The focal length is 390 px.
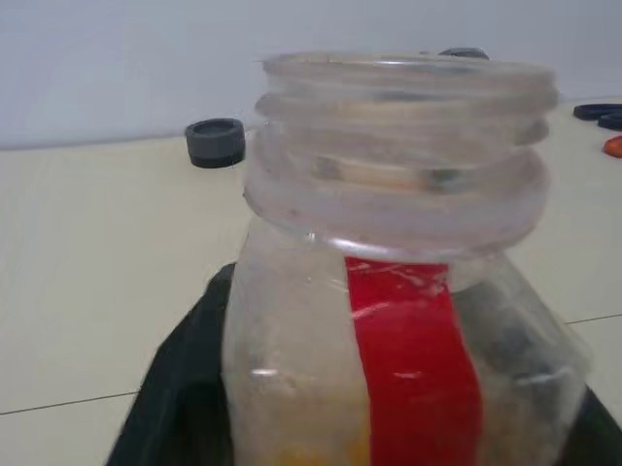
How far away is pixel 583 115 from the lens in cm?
47.4

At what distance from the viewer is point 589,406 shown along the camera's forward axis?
0.069 m

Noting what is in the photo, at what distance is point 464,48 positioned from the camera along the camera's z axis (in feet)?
1.506

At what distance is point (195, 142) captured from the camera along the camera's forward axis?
39.3cm

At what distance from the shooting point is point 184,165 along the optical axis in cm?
41.3

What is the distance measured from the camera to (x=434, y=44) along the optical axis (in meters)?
0.454

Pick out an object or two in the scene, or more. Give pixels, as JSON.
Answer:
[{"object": "red label strip", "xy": [413, 370]}]

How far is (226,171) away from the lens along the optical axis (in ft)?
1.263
